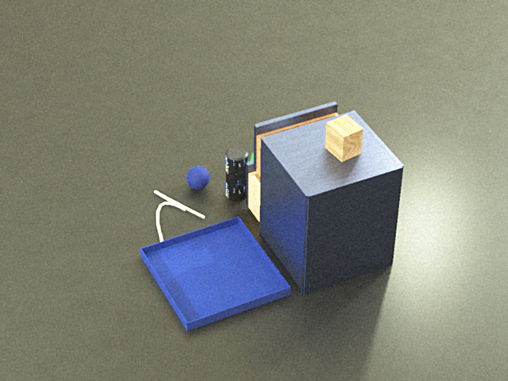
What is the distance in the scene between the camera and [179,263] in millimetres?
2837

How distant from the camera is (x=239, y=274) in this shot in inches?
110.76

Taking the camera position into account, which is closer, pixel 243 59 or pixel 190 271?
pixel 190 271

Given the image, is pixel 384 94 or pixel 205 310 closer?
pixel 205 310

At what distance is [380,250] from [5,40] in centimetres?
135.0

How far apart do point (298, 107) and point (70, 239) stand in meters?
0.751

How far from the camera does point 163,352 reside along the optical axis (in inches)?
103.84

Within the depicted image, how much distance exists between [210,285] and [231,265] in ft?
0.257

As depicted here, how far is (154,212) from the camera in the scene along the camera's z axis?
2976mm

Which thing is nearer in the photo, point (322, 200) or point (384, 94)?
point (322, 200)

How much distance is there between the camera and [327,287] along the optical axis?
2787 mm

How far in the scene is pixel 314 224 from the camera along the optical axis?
2639 mm

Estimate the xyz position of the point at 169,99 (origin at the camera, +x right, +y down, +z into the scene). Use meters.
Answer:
(-0.225, -0.242, 3.320)

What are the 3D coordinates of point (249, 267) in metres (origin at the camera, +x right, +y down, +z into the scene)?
(-0.010, 0.174, 2.831)

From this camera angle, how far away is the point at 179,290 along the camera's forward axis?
9.100 ft

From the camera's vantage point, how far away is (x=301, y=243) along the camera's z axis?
268.2 centimetres

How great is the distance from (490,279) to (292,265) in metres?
0.452

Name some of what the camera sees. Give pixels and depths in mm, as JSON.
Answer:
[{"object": "tray", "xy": [214, 272], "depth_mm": 2817}, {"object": "block", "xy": [344, 138], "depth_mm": 2626}]
